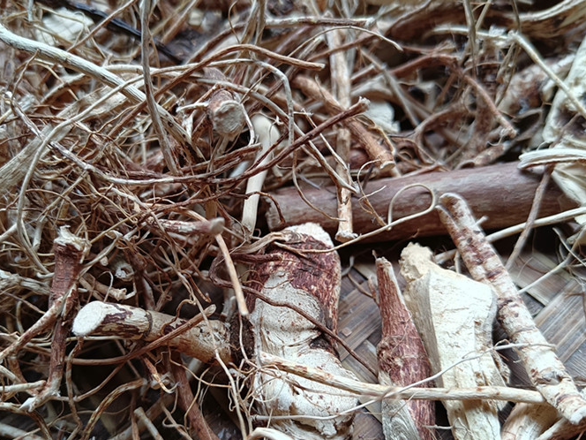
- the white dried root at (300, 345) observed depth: 0.155 metres
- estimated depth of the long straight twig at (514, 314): 0.158 metres
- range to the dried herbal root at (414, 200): 0.185 metres
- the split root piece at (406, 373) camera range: 0.156 metres
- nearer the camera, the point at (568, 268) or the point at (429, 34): The point at (568, 268)
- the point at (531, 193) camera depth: 0.179 metres
